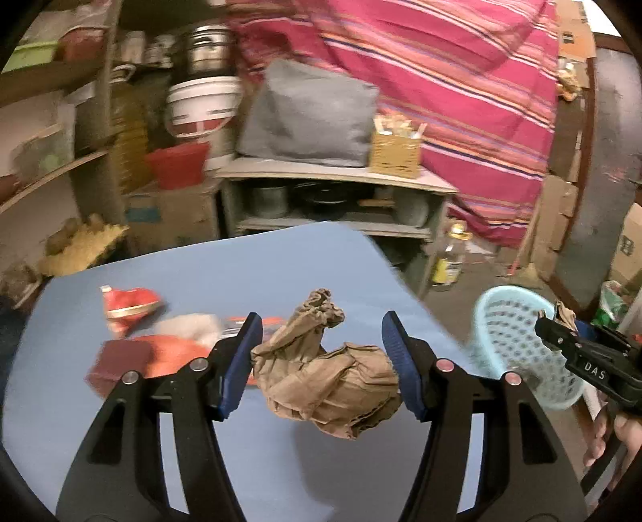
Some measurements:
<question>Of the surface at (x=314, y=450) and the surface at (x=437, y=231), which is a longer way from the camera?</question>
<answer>surface at (x=437, y=231)</answer>
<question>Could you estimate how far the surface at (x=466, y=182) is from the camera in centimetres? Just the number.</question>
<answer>106.7</answer>
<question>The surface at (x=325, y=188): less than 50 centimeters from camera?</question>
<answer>no</answer>
